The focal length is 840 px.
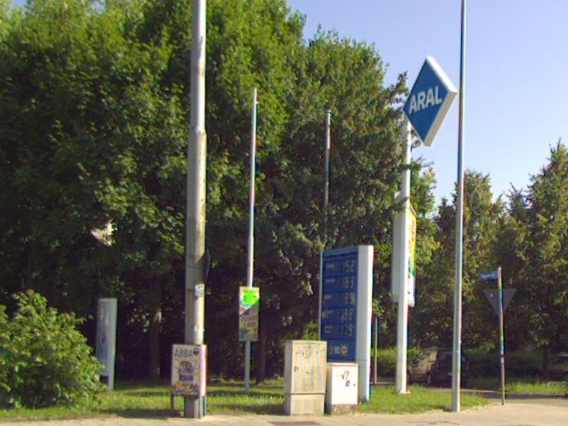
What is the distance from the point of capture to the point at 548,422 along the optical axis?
52.0ft

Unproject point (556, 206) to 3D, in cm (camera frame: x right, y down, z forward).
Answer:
(1250, -30, 3808)

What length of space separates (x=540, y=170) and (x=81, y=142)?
1008 inches

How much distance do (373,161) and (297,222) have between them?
8.75ft

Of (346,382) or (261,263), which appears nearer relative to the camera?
(346,382)

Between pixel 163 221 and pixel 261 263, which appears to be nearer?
pixel 163 221

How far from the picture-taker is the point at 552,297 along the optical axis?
35.9 meters

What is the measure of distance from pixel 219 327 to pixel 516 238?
14880mm

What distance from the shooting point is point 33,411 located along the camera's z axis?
1391cm

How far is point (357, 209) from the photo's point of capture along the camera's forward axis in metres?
20.8

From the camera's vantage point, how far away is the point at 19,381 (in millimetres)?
15099

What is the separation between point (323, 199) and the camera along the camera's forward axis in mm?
20983

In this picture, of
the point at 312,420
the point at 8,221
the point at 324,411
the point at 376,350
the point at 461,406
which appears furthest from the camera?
the point at 376,350

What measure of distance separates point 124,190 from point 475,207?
3034cm

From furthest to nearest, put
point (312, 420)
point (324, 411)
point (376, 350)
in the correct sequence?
point (376, 350) → point (324, 411) → point (312, 420)

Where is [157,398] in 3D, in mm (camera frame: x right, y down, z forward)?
(-2456, 3452, 16063)

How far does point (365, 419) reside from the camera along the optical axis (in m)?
14.6

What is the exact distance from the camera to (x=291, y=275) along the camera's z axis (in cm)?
2254

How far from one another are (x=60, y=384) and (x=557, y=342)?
99.1ft

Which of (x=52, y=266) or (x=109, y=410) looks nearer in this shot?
(x=109, y=410)

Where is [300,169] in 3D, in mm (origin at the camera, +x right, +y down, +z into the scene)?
(455, -1070, 22550)

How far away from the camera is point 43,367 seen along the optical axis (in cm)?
1526

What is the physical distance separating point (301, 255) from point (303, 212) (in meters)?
1.46
